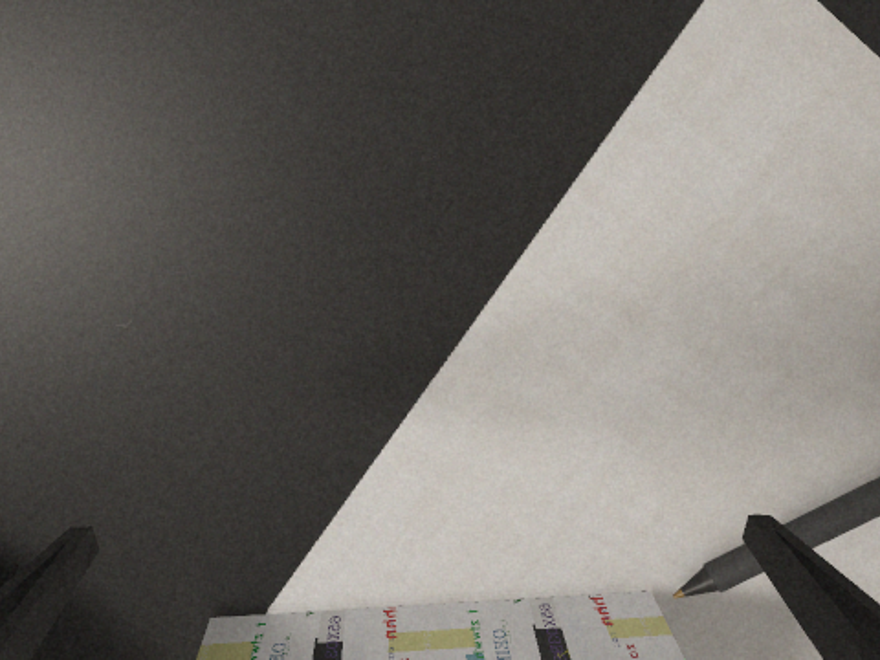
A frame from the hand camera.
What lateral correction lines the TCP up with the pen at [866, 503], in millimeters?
118 mm right
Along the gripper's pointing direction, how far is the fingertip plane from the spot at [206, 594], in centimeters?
4.7 cm
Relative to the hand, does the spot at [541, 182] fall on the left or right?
Right
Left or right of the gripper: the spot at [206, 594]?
Left
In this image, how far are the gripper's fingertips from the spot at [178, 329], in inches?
3.0 in
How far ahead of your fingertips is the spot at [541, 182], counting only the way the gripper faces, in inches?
2.1 in
